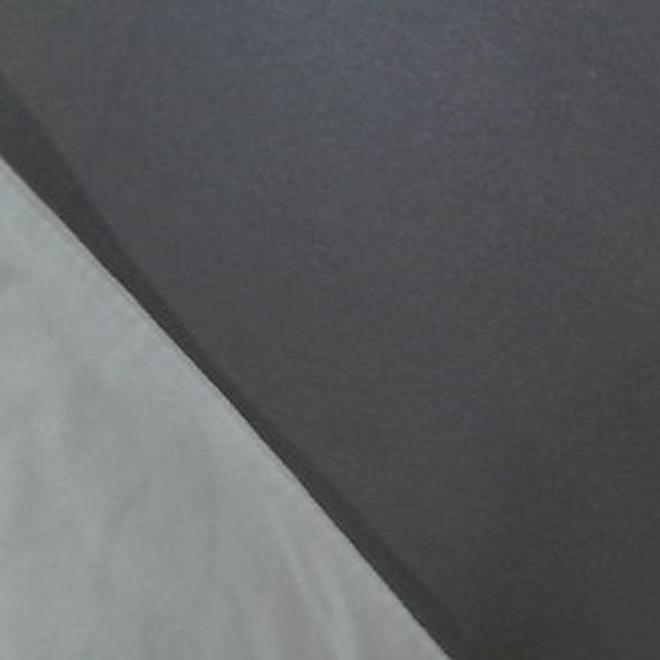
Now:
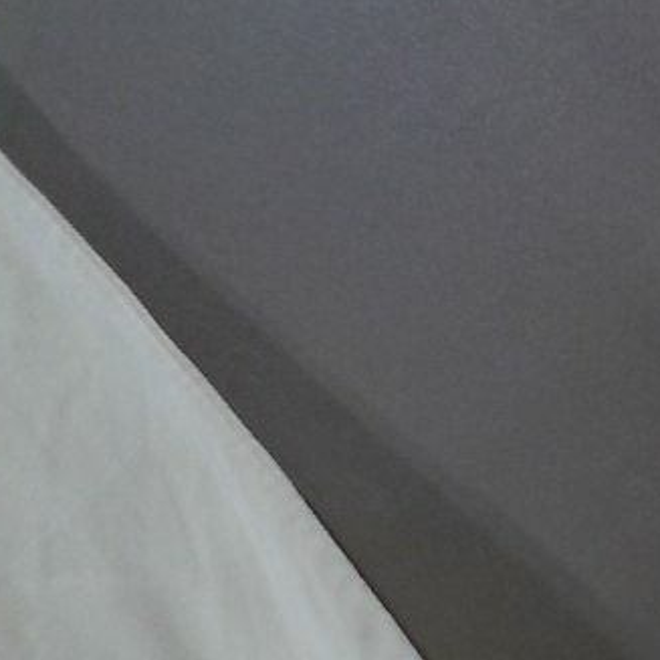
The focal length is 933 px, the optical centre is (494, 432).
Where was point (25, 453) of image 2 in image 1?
[72, 571]
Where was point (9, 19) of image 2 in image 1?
[75, 99]
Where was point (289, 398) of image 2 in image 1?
[369, 521]
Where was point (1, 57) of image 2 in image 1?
[64, 140]
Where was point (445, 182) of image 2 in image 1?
[548, 289]
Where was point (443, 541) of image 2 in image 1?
out of view
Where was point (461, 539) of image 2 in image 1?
out of view
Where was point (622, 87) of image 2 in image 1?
out of view
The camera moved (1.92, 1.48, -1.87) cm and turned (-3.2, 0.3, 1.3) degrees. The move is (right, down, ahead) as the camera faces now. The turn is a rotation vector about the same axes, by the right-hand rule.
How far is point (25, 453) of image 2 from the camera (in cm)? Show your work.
In image 1: (72, 571)
Lens distortion: small
Corrected for the turn = (72, 571) rotated by (3.2, -0.3, -1.3) degrees = (72, 528)
Disparity in y = 528 - 453 = 75 px
Pixels from centre = 528 - 432 = 96 px
Depth = (focal length * move down - pixels from centre * move ahead) / disparity = (933 * 1.48 - 96 * (-1.87)) / 75 = (1380.84 - (-179.52)) / 75 = 1560.36 / 75 = 20.8 cm
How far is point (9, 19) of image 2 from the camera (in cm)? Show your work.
In image 1: (75, 99)
Lens distortion: small
Corrected for the turn = (75, 99) rotated by (3.2, -0.3, -1.3) degrees = (52, 48)
Disparity in x = 52 - 9 = 43 px
Pixels from centre = 52 - 494 = -442 px
Depth = (focal length * move right - pixels from centre * move ahead) / disparity = (933 * 1.92 - (-442) * (-1.87)) / 43 = (1791.36 - 826.54) / 43 = 964.82 / 43 = 22.4 cm
